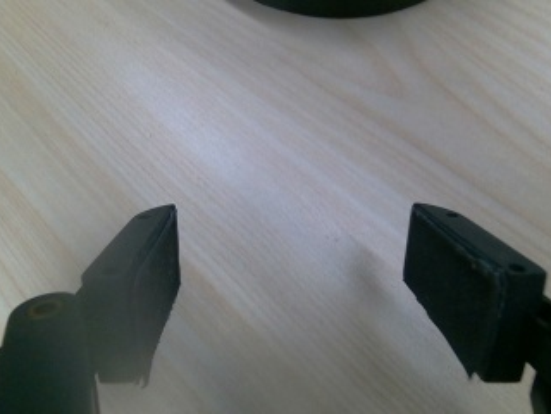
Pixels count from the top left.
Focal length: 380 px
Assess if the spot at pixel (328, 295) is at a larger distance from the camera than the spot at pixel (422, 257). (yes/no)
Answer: yes
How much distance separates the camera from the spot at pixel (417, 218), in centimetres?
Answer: 9.5 centimetres
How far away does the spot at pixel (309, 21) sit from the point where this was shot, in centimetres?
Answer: 15.9 centimetres
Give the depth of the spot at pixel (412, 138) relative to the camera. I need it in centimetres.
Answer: 14.3 centimetres
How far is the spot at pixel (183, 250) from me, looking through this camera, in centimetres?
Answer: 13.4 centimetres
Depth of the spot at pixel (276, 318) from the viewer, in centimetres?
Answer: 12.7 centimetres
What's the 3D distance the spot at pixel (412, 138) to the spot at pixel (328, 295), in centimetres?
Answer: 6.7 centimetres
